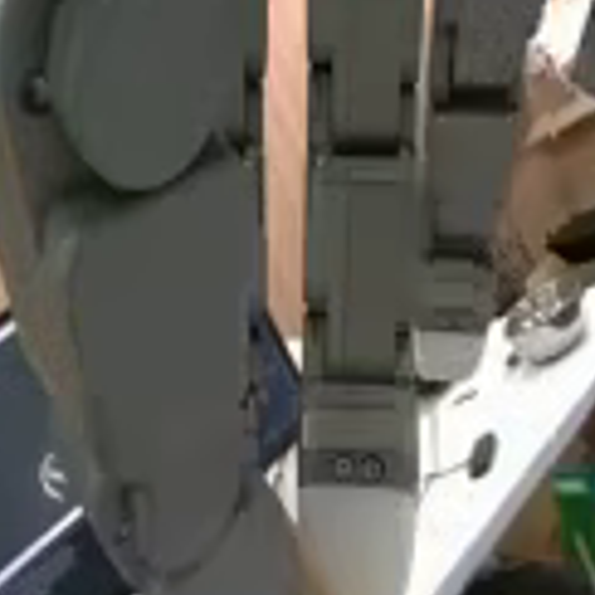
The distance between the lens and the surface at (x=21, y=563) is 83.6 cm.
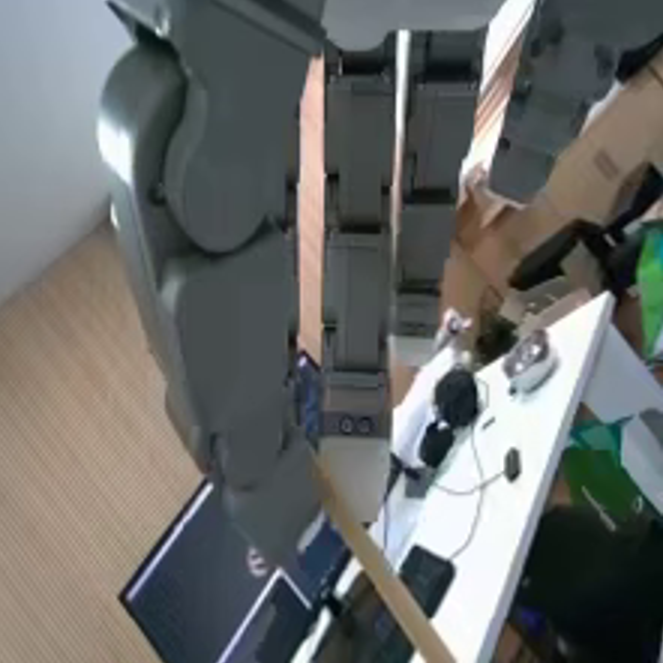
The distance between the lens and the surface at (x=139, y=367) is 254.4 cm.
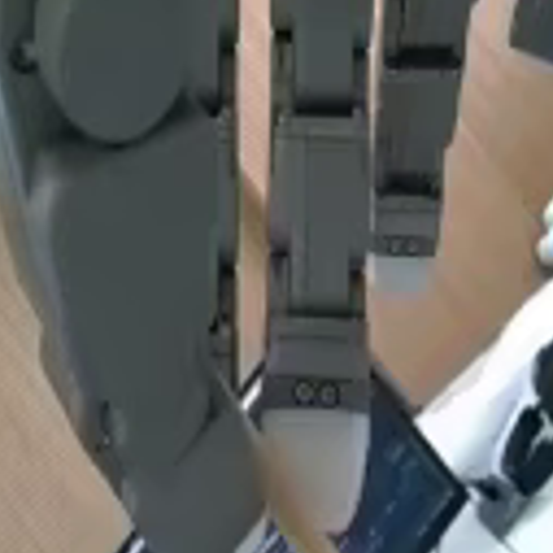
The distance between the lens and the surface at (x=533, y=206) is 282.7 cm.
